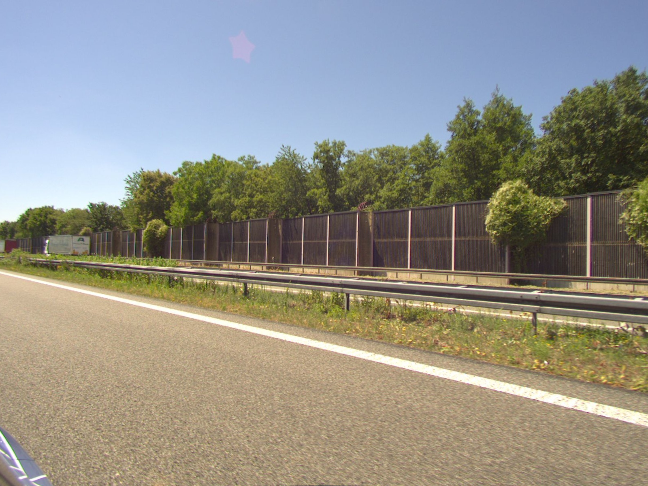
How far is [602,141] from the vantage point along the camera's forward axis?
77.8 ft

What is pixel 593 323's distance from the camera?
679 centimetres

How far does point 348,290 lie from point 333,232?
27.6 m

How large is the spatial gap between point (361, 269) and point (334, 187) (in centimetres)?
1239

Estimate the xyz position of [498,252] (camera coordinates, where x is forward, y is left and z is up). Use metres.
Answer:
(26.01, -11.23, -0.63)

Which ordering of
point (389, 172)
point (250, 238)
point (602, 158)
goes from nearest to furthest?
point (602, 158)
point (389, 172)
point (250, 238)

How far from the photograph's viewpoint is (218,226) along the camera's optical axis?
2027 inches

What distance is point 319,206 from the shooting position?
4898cm

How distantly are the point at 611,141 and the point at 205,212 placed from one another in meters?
42.6

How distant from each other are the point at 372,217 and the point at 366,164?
6.80 m

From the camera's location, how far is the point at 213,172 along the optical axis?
172 feet

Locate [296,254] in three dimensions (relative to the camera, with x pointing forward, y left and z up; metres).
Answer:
(40.87, 2.82, -1.18)

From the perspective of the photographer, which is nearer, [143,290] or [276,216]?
[143,290]

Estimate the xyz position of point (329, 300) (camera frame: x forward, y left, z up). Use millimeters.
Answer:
(11453, -152, -1591)

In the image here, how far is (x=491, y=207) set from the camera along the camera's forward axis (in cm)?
2606

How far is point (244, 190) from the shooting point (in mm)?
48108

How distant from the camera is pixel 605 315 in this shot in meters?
5.55

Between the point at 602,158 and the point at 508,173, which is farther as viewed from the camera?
the point at 508,173

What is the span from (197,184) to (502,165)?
117 feet

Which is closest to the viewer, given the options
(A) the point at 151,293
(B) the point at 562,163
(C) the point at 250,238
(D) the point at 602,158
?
(A) the point at 151,293

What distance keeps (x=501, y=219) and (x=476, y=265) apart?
3738 mm

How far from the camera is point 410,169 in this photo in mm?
35250

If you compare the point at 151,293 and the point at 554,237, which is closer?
the point at 151,293
